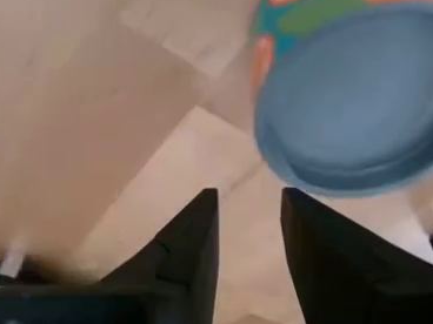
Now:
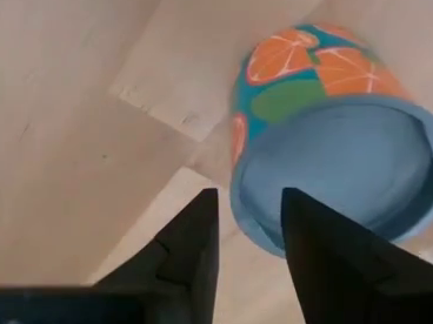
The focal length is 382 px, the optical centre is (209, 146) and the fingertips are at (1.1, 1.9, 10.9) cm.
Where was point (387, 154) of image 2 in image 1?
[419, 77]
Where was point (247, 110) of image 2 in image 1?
[273, 30]
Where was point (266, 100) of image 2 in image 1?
[295, 16]
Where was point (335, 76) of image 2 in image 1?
out of view
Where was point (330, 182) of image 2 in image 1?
[355, 110]
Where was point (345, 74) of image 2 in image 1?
out of view
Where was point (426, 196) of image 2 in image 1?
out of view
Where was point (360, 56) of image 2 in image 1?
out of view
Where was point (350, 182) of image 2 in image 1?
[376, 110]
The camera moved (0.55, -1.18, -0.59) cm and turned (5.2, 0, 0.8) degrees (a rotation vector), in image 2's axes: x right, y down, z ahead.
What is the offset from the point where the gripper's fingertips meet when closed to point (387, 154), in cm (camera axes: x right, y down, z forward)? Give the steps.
Match in image 1: (419, 77)
Lens distortion: small
With the camera's turn undone = (419, 77) rotated by (-5.2, 0, -0.8) degrees = (416, 109)
Disparity in y = 109 - 154 = -45 px
Pixels from centre = 109 - 146 = -37 px
Depth = (focal length * move down - pixels from centre * move ahead) / disparity = (382 * (-1.18) - (-37) * (-0.59)) / (-45) = (-450.76 - 21.83) / (-45) = -472.59 / (-45) = 10.5 cm
Right of the camera = (x - centre x) * depth / focal length = (387 - 209) * 10.5 / 382 = 4.9 cm
Down from the camera = (y - centre y) * depth / focal length = (154 - 146) * 10.5 / 382 = 0.2 cm
From the fingertips = (right, down, depth) - fingertips = (4.9, 0.2, 10.5) - (1.1, 1.9, 10.9) = (3.8, -1.7, -0.4) cm
Is that point where the fingertips would close? maybe
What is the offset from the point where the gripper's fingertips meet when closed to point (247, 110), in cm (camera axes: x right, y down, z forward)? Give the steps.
Match in image 1: (273, 30)
Lens distortion: small
With the camera's turn undone = (273, 30) rotated by (-5.2, 0, -0.8) degrees = (270, 66)
Disparity in y = 66 - 110 = -44 px
Pixels from centre = 66 - 146 = -80 px
Depth = (focal length * move down - pixels from centre * move ahead) / disparity = (382 * (-1.18) - (-80) * (-0.59)) / (-44) = (-450.76 - 47.2) / (-44) = -497.96 / (-44) = 11.3 cm
Right of the camera = (x - centre x) * depth / focal length = (247 - 209) * 11.3 / 382 = 1.1 cm
Down from the camera = (y - centre y) * depth / focal length = (110 - 146) * 11.3 / 382 = -1.1 cm
From the fingertips = (right, down, depth) - fingertips = (1.1, -1.1, 11.3) - (1.1, 1.9, 10.9) = (0.0, -3.0, 0.4) cm
Is that point where the fingertips would close? no
